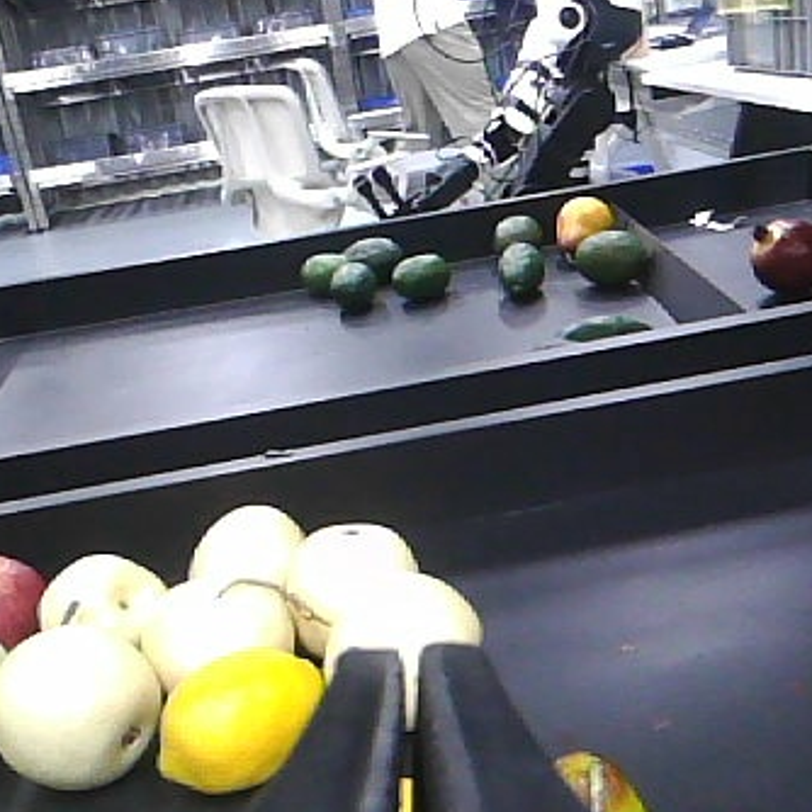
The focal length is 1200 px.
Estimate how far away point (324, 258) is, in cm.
157.0
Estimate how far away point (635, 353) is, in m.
0.97
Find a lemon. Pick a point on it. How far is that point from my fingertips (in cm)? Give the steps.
Where the fingertips would meet: at (399, 737), depth ≈ 12.0 cm
Lemon: at (239, 718), depth ≈ 59.2 cm
Ahead = object depth - fingertip depth = 59.2 - 12.0 = 47.2 cm
Right of the fingertips ≈ -7.8 cm
Down from the fingertips ≈ 10.8 cm
Total distance = √(ahead² + right² + down²) = √(47.2² + (-7.8)² + 10.8²) = 49.0 cm
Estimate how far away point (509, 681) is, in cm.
67.1
